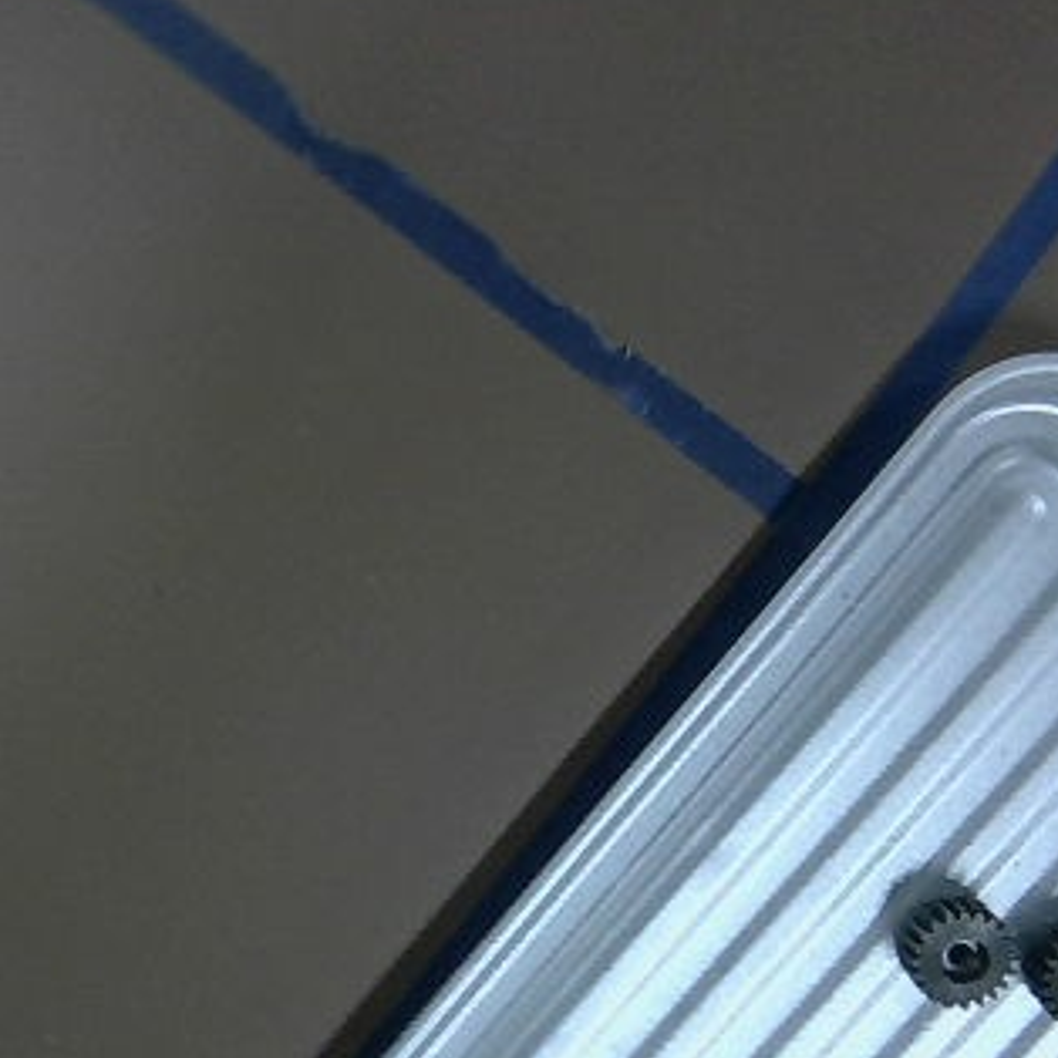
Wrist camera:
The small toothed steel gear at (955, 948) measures 0.022 m across.
